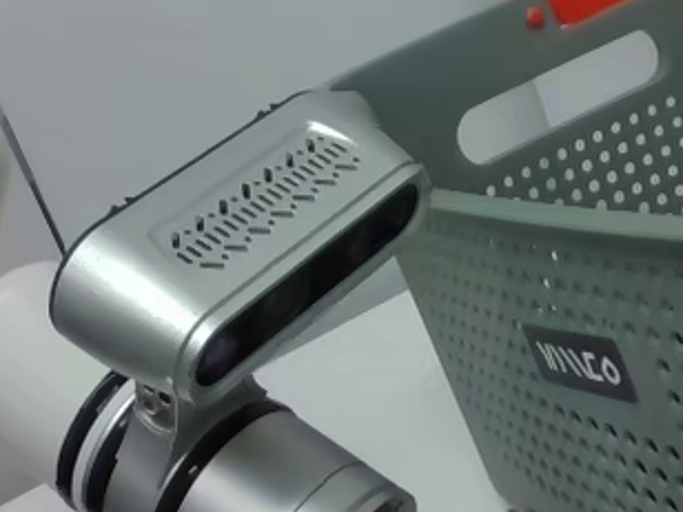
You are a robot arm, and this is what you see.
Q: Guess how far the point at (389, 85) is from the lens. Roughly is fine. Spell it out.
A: Five hundred sixty-one millimetres.
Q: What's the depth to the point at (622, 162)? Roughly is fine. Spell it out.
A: Six hundred eighteen millimetres.
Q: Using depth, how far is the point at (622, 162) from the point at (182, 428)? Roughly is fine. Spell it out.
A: Three hundred ten millimetres.
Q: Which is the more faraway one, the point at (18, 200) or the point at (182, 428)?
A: The point at (18, 200).
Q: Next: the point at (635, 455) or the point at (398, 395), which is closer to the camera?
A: The point at (635, 455).
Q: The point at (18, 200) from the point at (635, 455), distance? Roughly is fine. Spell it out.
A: Five hundred thirty-three millimetres.
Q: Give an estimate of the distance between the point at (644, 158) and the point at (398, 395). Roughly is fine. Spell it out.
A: Two hundred six millimetres.
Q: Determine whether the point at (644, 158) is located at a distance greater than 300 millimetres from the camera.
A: Yes.
